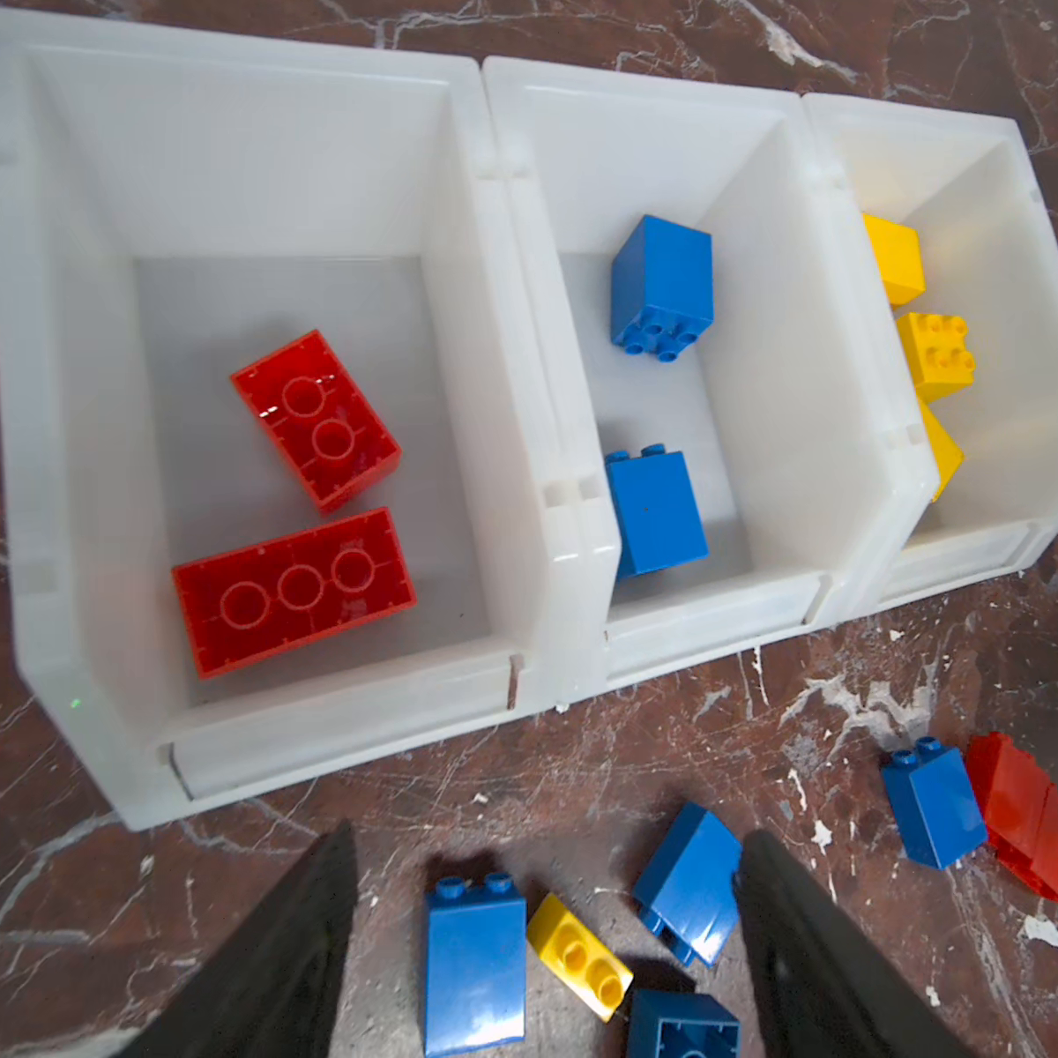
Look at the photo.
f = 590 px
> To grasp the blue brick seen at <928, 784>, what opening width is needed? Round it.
Approximately 4 cm.
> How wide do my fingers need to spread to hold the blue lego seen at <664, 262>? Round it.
Approximately 4 cm.
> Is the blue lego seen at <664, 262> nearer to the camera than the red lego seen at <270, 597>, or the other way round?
The red lego.
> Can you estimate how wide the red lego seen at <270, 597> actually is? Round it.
Approximately 3 cm.
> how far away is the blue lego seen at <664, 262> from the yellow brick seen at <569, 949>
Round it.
Approximately 23 cm.
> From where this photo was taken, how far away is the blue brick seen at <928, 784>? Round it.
Approximately 25 cm.
